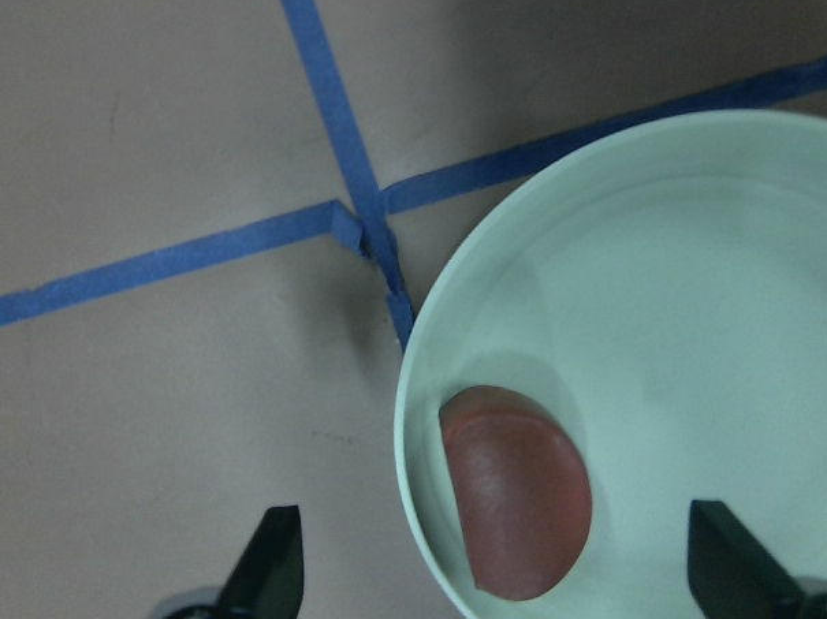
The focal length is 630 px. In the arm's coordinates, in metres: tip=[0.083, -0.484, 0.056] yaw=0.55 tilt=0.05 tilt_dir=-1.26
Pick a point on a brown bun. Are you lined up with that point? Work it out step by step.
Brown bun: at (518, 489)
Where the gripper would land: (486, 484)
Gap right in the picture ≈ 0.009 m
Gap up in the picture ≈ -0.002 m
Picture right, in the arm's axes = (cos(yaw), sin(yaw)) = (cos(0.55), sin(0.55)) = (0.853, 0.523)
Picture up, in the arm's axes = (-sin(yaw), cos(yaw)) = (-0.523, 0.853)
Move = gap right × picture right + gap up × picture up = 0.009 × (0.853, 0.523) + (-0.002) × (-0.523, 0.853) = (0.009, 0.003) m
Target = tip + move = (0.083, -0.484) + (0.009, 0.003) = (0.092, -0.481) m
Distance to move = √(0.009² + 0.003²) = 0.009 m
Lined up (within 0.02 m)? 0.009 < 0.02, so yes
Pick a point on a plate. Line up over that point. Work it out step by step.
Plate: at (711, 276)
Where the gripper would land: (486, 484)
Gap right in the picture ≈ 0.076 m
Gap up in the picture ≈ 0.053 m
Picture right, in the arm's axes = (cos(yaw), sin(yaw)) = (cos(0.55), sin(0.55)) = (0.853, 0.523)
Picture up, in the arm's axes = (-sin(yaw), cos(yaw)) = (-0.523, 0.853)
Move = gap right × picture right + gap up × picture up = 0.076 × (0.853, 0.523) + 0.053 × (-0.523, 0.853) = (0.037, 0.085) m
Target = tip + move = (0.083, -0.484) + (0.037, 0.085) = (0.120, -0.399) m
Distance to move = √(0.037² + 0.085²) = 0.093 m
Already lined up (within 0.02 m)? 0.093 ≥ 0.02, so no
